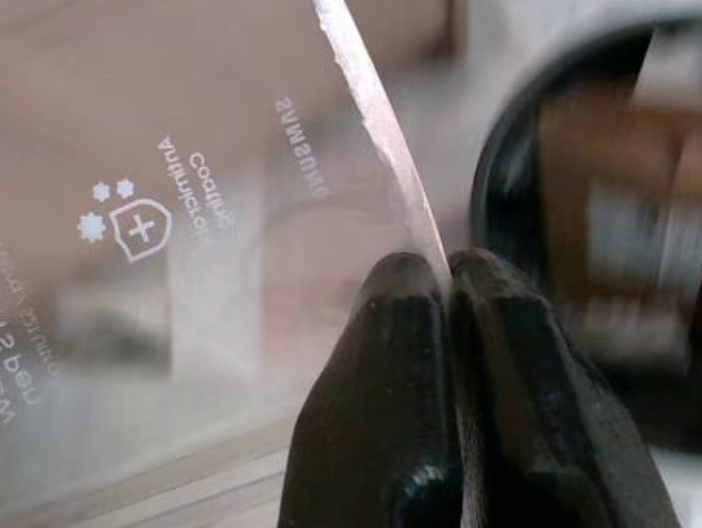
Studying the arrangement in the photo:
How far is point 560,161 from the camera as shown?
19.14 inches

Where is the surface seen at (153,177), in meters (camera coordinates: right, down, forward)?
(-0.039, -0.017, 0.128)

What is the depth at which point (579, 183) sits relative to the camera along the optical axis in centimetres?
49.4

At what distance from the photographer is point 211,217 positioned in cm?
12.7

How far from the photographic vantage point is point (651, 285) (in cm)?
53.6

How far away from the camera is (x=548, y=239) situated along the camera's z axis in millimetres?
571

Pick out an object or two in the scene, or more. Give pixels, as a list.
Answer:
- clear plastic sheet [155,245]

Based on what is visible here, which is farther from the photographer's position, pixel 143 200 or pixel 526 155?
pixel 526 155

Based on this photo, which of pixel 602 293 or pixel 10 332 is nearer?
pixel 10 332

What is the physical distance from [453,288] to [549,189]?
1.532 feet

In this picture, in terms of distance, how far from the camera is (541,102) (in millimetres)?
426

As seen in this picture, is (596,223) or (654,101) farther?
(596,223)

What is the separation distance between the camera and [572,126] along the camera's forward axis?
0.46 m

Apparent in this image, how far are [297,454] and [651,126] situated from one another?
1.423ft

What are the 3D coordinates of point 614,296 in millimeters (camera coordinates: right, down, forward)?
(244, 30, 570)

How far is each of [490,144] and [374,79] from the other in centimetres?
34.6

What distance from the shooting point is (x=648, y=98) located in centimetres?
41.9
